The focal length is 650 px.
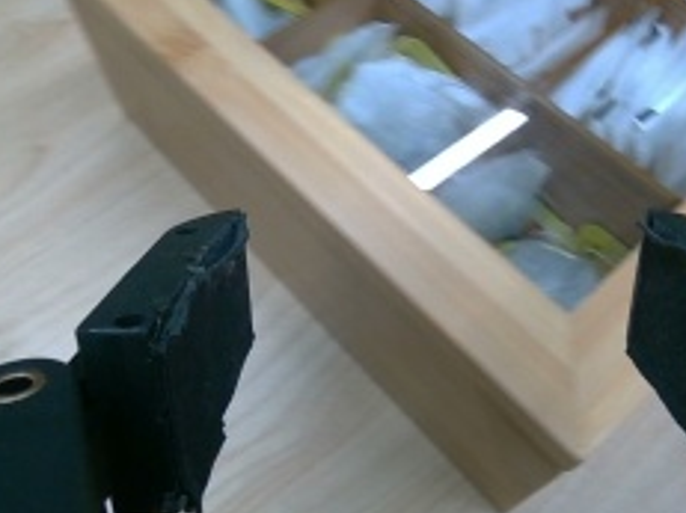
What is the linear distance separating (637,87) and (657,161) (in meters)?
0.025

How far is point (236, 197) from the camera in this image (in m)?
0.223

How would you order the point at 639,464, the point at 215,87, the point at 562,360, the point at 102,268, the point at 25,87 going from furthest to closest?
1. the point at 25,87
2. the point at 102,268
3. the point at 639,464
4. the point at 215,87
5. the point at 562,360

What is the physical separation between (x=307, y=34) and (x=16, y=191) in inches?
5.68

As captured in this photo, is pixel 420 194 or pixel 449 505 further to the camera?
pixel 449 505

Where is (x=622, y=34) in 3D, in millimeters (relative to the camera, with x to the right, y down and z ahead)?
(90, -72, 202)

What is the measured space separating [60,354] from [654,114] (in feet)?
0.709

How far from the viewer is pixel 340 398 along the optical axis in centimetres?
22.4

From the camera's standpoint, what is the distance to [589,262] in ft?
0.671

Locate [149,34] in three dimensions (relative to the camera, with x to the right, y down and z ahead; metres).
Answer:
(-0.056, -0.066, 0.197)

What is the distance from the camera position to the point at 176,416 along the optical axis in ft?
0.249

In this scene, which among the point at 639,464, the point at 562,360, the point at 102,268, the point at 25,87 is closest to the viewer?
the point at 562,360

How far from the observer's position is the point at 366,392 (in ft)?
0.739

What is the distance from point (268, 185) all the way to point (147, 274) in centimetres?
10.2

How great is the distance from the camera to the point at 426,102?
0.655 feet

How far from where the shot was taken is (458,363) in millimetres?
153

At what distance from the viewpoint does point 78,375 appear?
0.248 ft

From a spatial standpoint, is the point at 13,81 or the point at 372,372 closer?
the point at 372,372

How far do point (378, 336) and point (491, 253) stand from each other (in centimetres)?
5.0

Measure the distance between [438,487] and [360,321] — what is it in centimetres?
6.3

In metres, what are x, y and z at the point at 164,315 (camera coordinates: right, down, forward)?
(-0.020, 0.007, 0.077)

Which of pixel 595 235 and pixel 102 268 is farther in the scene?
pixel 102 268

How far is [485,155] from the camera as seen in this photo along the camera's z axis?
0.195 m
